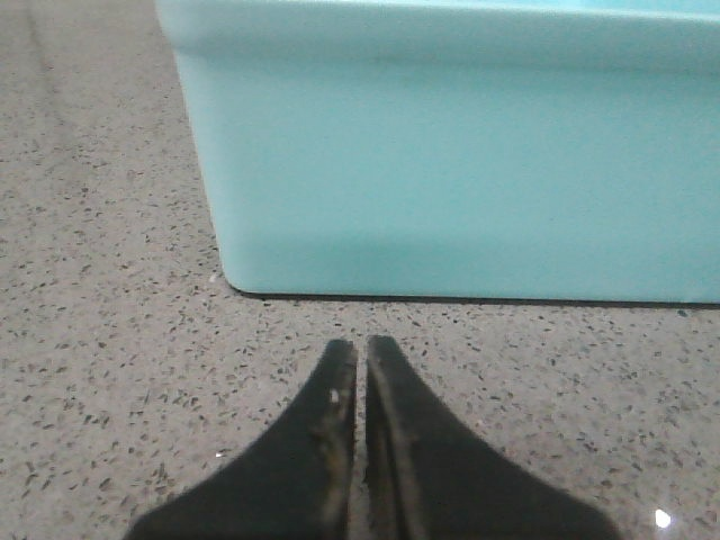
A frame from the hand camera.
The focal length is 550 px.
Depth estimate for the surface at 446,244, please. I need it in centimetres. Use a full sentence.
The surface at 446,244 lies at roughly 18.3 centimetres from the camera.

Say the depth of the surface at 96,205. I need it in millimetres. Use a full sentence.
The estimated depth of the surface at 96,205 from the camera is 239 millimetres.

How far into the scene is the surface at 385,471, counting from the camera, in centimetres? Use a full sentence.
The range from the camera to the surface at 385,471 is 7.6 centimetres.

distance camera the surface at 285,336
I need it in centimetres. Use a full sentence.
The distance between the lens and the surface at 285,336 is 18.5 centimetres.

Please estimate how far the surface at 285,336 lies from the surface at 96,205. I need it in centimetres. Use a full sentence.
A string stretched from the surface at 285,336 to the surface at 96,205 would measure 11.4 centimetres.

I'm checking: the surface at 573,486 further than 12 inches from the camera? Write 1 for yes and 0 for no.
0

